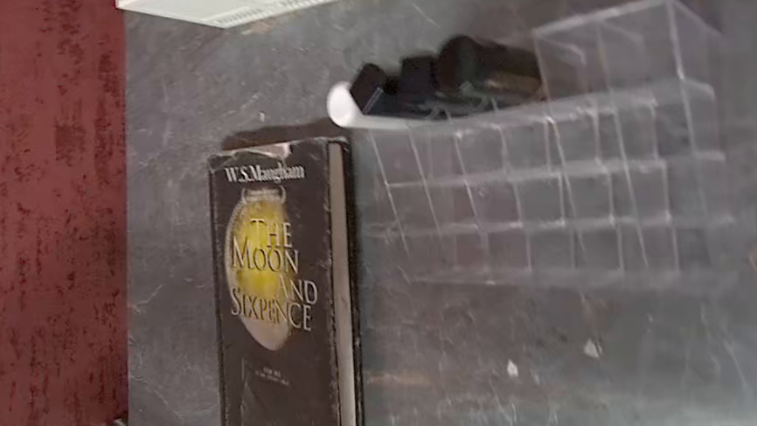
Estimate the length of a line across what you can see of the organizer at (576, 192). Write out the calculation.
True size ~ 19.6 cm
Opposite edges: (372, 186), (719, 138)
Apparent size = sqrt((719 - 372)**2 + (186 - 138)**2) = 350 px
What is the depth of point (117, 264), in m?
0.686
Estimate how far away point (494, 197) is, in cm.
32.0
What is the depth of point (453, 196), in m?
0.339
